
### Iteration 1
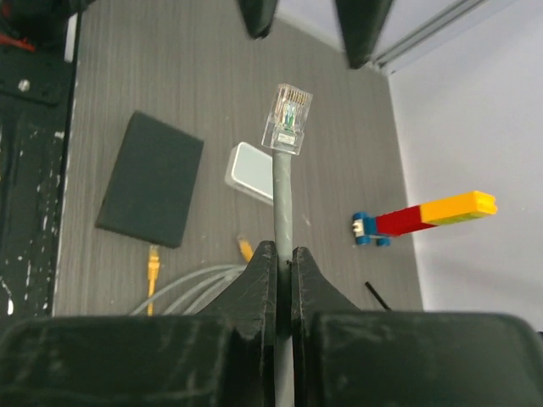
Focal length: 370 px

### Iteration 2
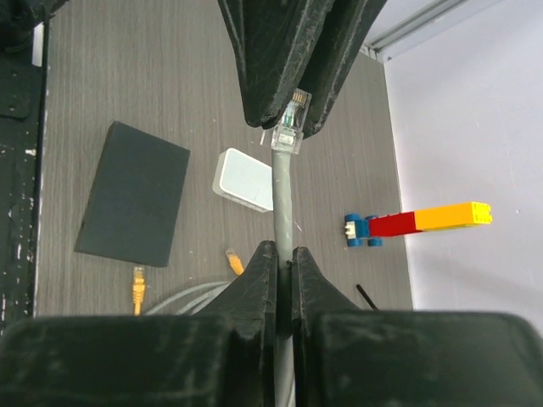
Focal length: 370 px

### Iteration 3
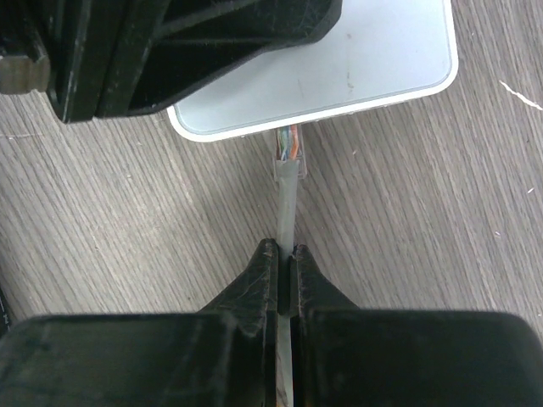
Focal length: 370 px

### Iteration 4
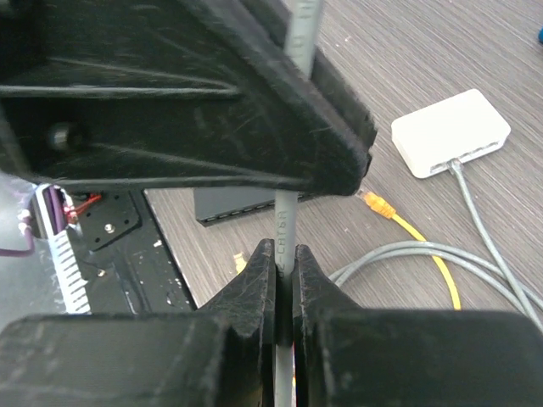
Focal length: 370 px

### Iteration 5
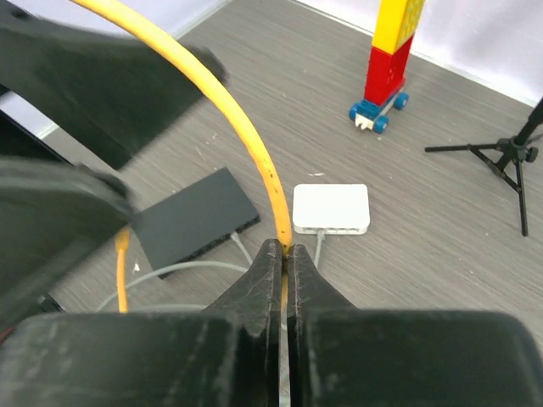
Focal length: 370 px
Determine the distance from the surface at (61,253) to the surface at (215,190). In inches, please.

18.1 in

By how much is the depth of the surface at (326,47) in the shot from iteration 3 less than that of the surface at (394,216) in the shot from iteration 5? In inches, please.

15.5 in

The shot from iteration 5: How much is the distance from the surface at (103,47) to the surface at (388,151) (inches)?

20.0 in

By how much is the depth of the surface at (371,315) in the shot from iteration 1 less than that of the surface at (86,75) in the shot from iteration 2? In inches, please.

16.9 in

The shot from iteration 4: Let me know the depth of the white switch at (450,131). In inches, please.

14.6 in

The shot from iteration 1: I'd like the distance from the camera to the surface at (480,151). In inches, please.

30.0 in

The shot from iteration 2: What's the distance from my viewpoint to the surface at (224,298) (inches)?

3.5 in

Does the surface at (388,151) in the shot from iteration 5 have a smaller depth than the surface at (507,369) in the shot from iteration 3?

nope

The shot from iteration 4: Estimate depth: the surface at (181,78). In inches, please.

3.2 in

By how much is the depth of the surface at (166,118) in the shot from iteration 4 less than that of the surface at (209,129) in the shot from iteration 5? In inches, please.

21.4 in

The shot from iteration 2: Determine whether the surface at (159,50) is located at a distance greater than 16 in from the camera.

yep

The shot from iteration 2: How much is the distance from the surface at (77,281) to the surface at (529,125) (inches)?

31.0 in

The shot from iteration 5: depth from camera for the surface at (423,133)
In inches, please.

22.9 in

